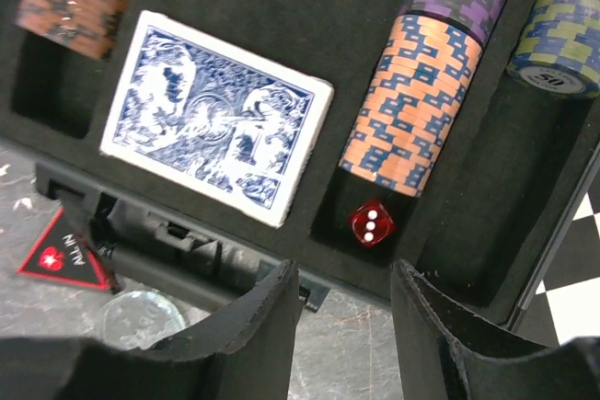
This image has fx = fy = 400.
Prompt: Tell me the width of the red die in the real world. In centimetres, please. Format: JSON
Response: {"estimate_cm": 1.9}

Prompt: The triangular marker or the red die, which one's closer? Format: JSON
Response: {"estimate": "red die"}

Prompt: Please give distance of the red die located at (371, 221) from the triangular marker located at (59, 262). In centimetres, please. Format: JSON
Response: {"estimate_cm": 20.0}

